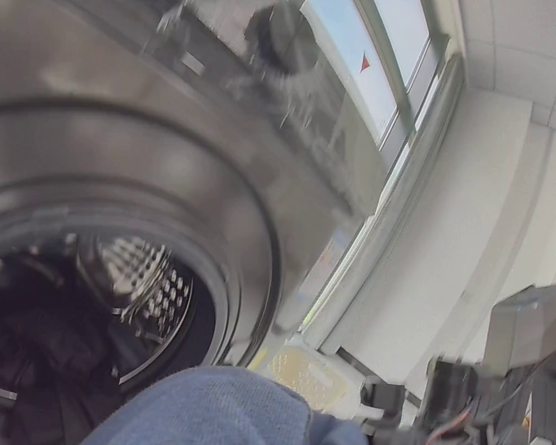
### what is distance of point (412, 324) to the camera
2.16 m

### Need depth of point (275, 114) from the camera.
0.22 m

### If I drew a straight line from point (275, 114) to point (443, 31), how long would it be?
2.84 m

